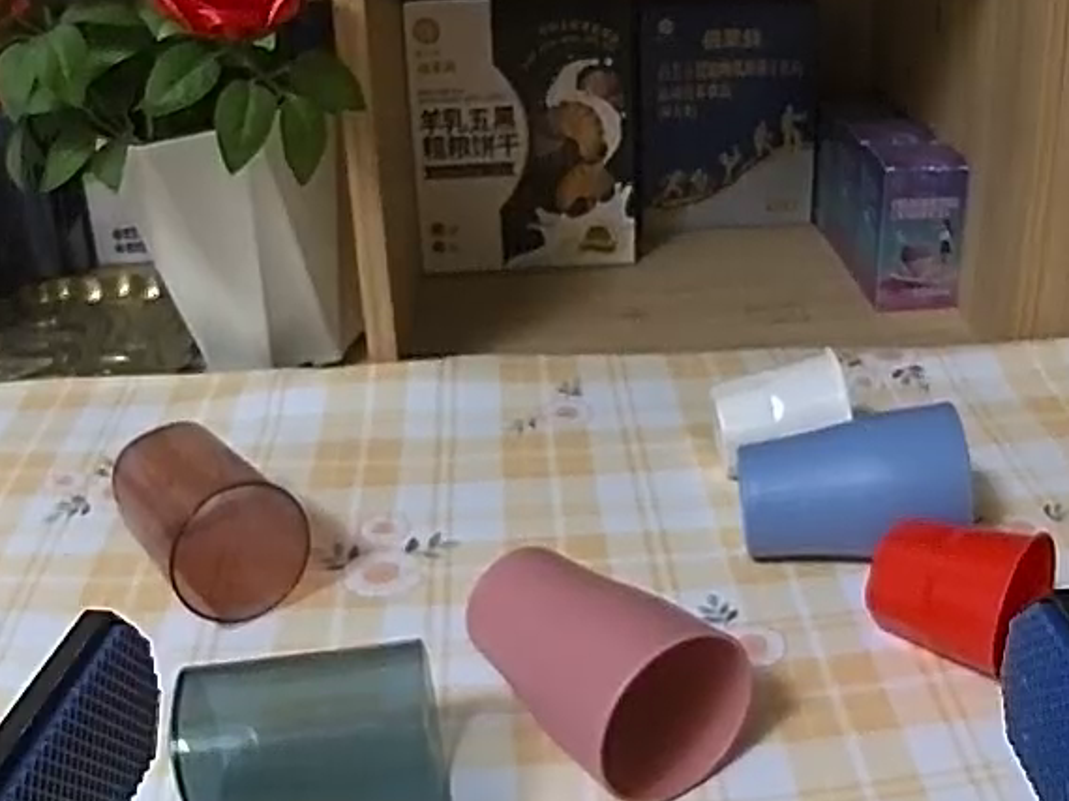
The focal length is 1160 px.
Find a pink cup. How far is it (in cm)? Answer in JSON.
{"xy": [614, 670], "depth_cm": 38.2}
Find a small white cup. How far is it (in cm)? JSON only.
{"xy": [782, 398], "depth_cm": 58.5}
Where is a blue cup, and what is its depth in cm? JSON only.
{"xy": [858, 483], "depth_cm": 51.0}
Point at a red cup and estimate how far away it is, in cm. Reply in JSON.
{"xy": [957, 576], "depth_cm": 44.7}
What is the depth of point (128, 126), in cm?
63.3
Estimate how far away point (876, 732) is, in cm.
43.3
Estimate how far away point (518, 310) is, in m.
0.862
